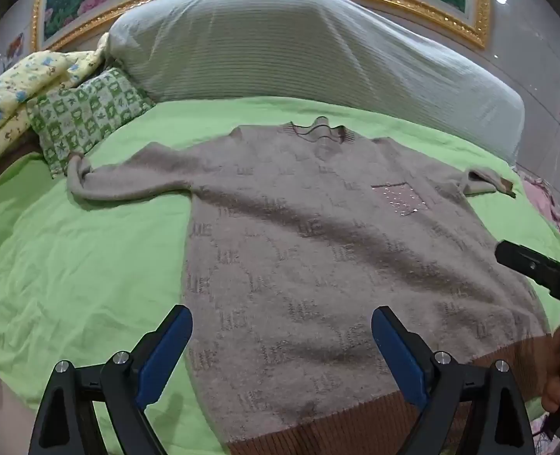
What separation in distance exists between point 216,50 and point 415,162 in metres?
0.557

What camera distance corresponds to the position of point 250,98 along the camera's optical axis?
0.550 metres

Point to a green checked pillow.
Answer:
[88, 112]

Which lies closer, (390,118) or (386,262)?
(386,262)

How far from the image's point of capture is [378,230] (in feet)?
0.916

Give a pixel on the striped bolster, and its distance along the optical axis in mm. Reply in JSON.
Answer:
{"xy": [305, 50], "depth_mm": 431}

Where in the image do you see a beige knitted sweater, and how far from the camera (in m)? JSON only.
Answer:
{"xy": [325, 252], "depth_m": 0.260}

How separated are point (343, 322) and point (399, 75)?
1.994 ft

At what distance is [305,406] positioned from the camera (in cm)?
13.7

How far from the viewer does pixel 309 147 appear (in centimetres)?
45.1

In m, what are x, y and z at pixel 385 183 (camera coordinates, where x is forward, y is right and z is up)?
(0.383, 0.182, 0.077)

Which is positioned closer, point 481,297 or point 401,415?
point 401,415

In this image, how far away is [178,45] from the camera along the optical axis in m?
0.479

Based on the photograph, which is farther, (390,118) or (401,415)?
(390,118)

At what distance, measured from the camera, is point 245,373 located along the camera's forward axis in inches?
6.07

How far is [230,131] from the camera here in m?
0.471

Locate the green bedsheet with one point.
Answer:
(73, 260)

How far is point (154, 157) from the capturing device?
37.5 cm

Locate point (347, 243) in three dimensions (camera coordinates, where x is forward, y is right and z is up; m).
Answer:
(0.267, 0.077, -0.018)

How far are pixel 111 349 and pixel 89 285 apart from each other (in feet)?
0.273

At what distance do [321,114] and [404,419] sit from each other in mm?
573
